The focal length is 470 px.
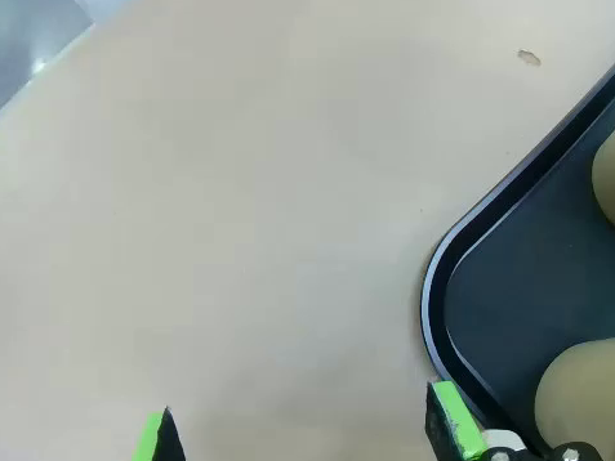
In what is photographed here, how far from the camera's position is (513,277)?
8.65 inches

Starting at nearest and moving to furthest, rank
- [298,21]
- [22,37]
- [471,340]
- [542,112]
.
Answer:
1. [471,340]
2. [542,112]
3. [298,21]
4. [22,37]

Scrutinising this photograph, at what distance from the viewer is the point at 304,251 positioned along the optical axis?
23.7cm

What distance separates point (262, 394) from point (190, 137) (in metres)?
0.146

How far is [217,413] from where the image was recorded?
22.5cm

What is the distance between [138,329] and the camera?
0.237 meters

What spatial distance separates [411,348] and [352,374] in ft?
0.105

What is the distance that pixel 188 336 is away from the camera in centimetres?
23.4

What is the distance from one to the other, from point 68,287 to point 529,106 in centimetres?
28.5

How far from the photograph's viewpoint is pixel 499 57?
0.815 ft

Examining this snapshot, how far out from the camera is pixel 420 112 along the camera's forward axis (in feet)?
0.807

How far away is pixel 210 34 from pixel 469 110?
0.162 metres

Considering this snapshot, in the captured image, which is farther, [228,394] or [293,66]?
[293,66]

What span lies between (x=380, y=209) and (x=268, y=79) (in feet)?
0.326

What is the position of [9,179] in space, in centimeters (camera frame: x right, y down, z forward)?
(-19.7, -3.4, 26.6)

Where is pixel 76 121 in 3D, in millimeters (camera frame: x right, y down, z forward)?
(-147, -69, 268)

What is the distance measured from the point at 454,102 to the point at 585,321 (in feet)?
0.455

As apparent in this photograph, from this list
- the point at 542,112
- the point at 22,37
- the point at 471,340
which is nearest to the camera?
the point at 471,340

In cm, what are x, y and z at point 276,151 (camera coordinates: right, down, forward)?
(-1.7, -4.3, 25.0)

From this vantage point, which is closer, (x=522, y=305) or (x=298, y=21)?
(x=522, y=305)

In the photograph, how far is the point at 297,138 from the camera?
25.0cm

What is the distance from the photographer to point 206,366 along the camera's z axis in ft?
0.754

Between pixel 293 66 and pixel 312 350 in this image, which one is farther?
pixel 293 66
